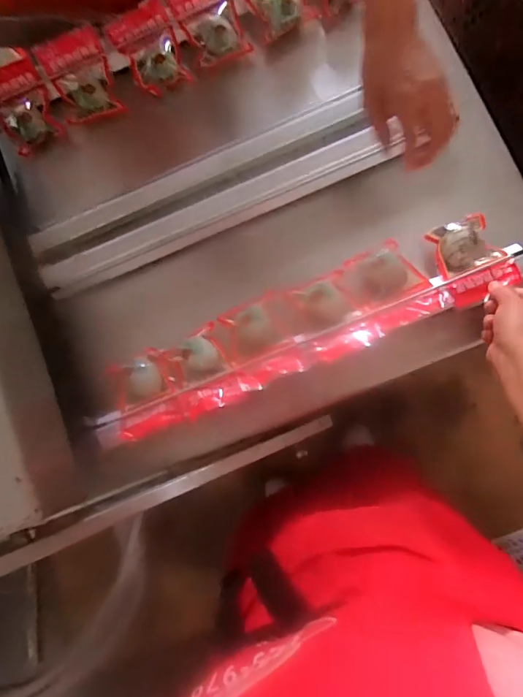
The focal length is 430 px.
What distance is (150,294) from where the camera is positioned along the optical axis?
71.5 cm

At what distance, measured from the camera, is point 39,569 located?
1396 millimetres

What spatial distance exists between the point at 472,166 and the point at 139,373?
0.513m

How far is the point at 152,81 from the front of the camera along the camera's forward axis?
2.073ft

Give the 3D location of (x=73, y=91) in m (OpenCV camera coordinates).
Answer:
(-0.272, -0.371, 0.629)

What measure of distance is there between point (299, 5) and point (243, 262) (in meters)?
0.374

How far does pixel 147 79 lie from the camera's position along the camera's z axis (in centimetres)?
63.7

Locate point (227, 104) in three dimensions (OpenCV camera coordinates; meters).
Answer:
(-0.054, -0.388, 0.690)

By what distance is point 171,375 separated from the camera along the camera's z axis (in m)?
0.585

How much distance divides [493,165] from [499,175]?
1.6 cm

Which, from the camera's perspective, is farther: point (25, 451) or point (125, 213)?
point (125, 213)

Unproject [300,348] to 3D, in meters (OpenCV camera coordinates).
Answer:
(0.051, 0.000, 0.571)

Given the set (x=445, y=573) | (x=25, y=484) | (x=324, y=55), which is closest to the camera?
(x=445, y=573)

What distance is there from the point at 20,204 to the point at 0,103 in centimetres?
14.8

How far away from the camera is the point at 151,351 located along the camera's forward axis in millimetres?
603

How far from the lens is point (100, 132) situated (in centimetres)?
69.1

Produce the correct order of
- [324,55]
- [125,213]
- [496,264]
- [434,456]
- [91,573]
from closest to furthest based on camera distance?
[496,264]
[125,213]
[324,55]
[434,456]
[91,573]

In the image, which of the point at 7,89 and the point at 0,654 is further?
the point at 0,654

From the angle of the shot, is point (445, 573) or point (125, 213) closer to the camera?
point (445, 573)

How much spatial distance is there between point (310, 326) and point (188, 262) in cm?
26.7

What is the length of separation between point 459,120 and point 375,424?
32.66 inches

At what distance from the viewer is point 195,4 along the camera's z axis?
61.8 centimetres

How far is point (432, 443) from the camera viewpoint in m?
1.192
